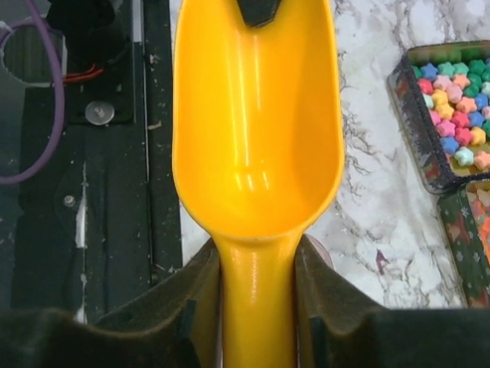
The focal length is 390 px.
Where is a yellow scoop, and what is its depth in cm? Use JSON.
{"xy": [258, 159], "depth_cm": 15.3}
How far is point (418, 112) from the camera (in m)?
0.445
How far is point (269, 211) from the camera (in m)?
0.134
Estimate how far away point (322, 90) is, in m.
0.140
